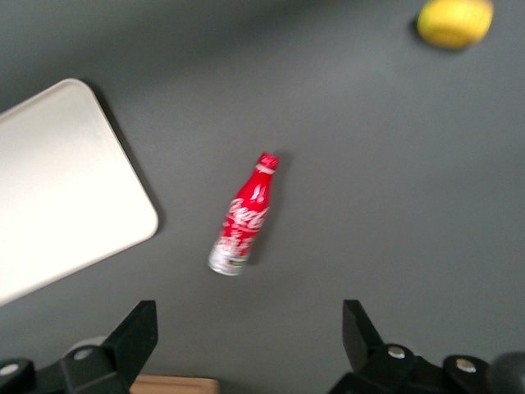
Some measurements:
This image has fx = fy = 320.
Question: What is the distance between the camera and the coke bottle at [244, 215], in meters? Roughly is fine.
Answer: Roughly 0.43 m.

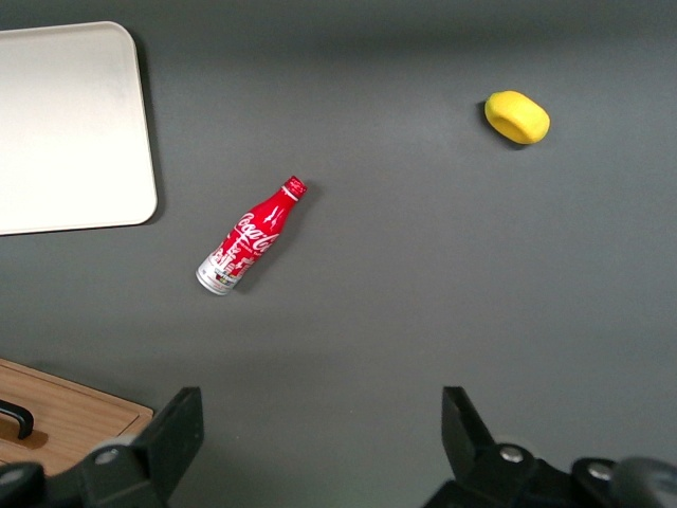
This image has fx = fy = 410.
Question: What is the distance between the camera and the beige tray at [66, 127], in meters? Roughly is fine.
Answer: Roughly 0.57 m.

